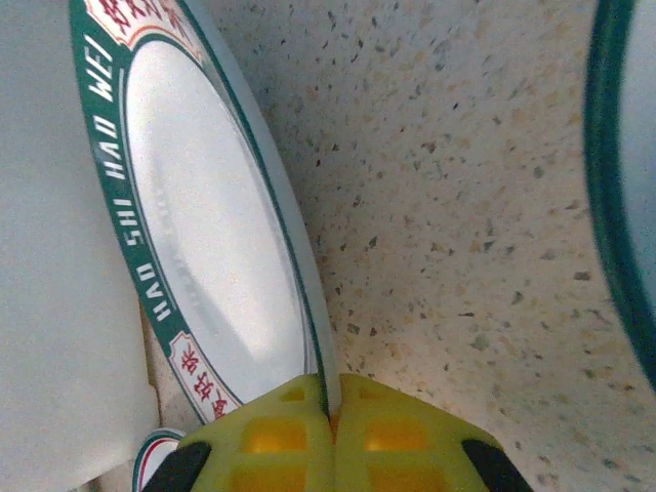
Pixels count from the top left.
(1) Tell me the distance from the viewpoint to the spot at pixel <393, 243>. Measure in centimetres.
Solution: 10.8 centimeters
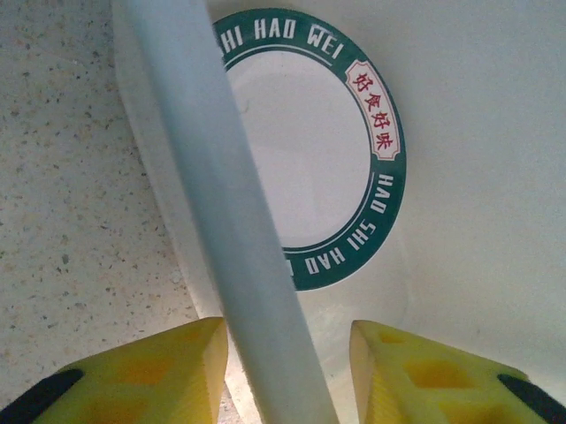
(2) Tell me the distance from the viewpoint to the spot at pixel <175, 272>. Measure in centimetres.
Solution: 22.2 centimeters
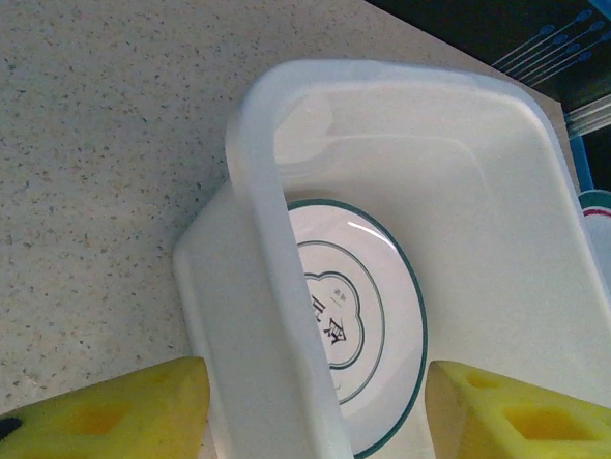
(3) Tell me the distance from the viewpoint to the spot at pixel <107, 165>. Measure in centimetres.
Solution: 27.7 centimeters
